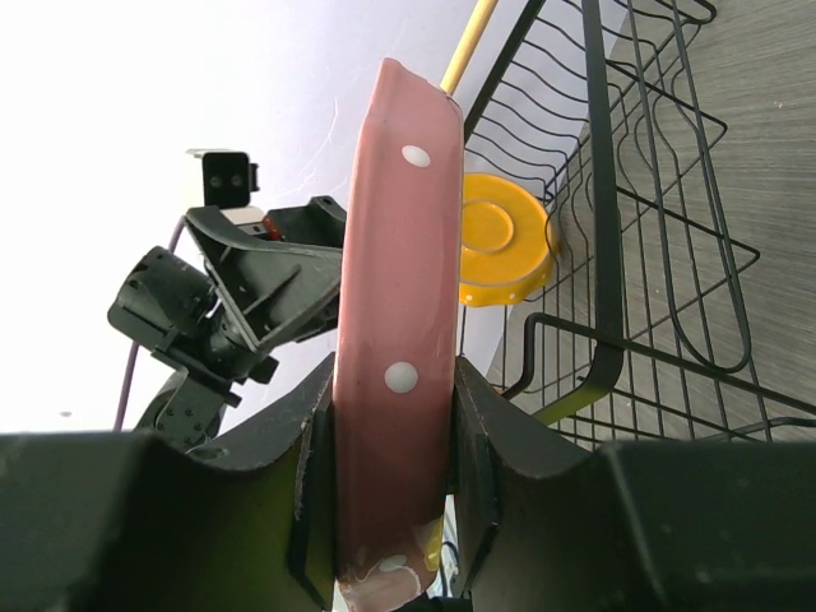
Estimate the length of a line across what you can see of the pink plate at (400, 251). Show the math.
Physical size: about 2.5 cm
Opposite edges: (339, 333), (454, 340)
Apparent size = sqrt((454 - 339)^2 + (340 - 333)^2) = 115 px
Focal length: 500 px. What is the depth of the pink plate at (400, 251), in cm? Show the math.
Depth = focal length * physical size / apparent size = 500 * 2.5 / 115 = 10.9 cm
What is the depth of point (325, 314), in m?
0.338
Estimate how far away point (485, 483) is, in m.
0.084
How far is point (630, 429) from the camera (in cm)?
40.5
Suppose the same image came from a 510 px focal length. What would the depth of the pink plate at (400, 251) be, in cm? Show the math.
Depth = focal length * physical size / apparent size = 510 * 2.5 / 115 = 11.1 cm
